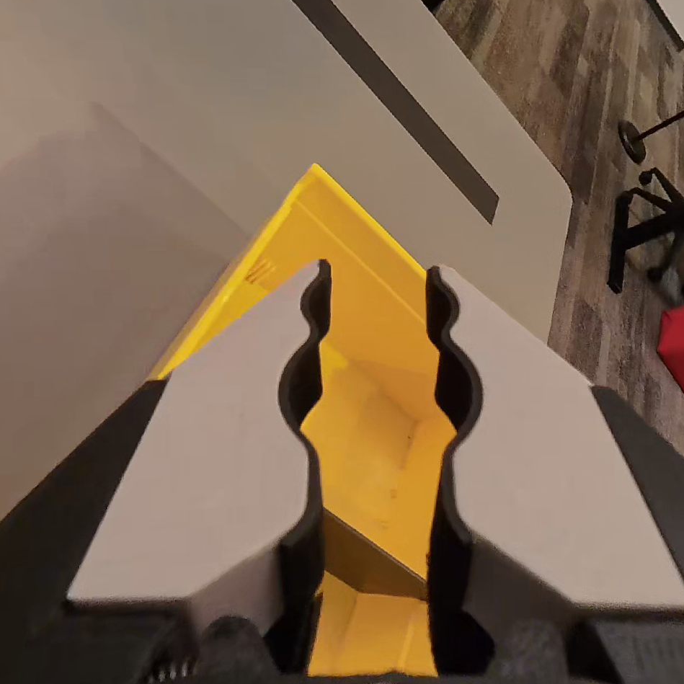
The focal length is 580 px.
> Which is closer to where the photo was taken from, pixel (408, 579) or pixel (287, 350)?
Pixel (287, 350)
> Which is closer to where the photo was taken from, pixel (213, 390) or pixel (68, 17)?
Pixel (213, 390)
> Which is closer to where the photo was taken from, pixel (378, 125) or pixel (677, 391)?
Pixel (378, 125)
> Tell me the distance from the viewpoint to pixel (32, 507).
77 mm
